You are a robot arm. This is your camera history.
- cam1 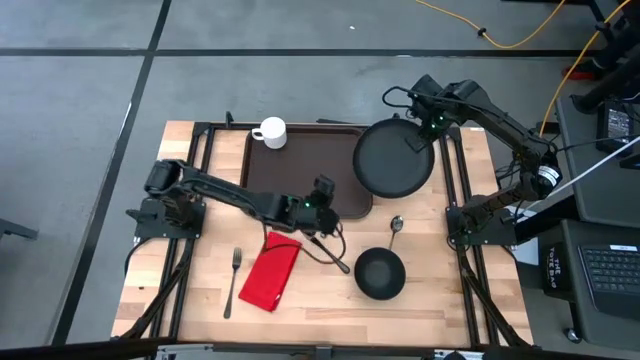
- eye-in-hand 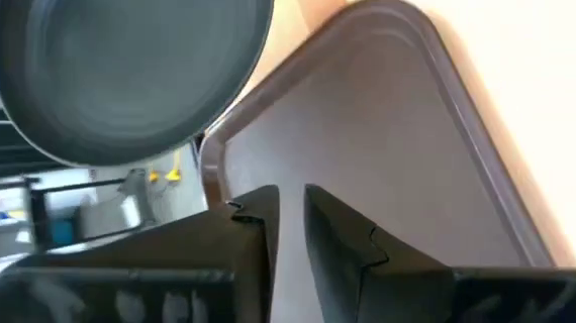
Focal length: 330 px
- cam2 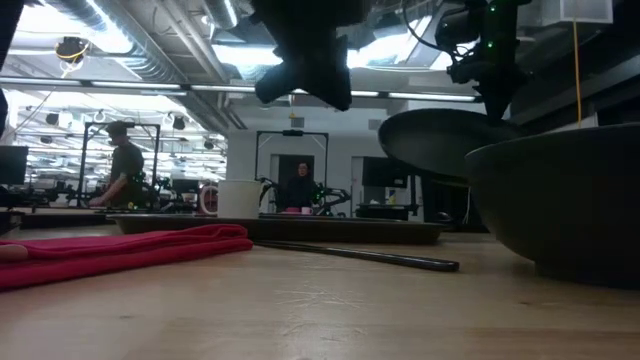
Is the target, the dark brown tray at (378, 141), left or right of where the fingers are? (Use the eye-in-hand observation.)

right

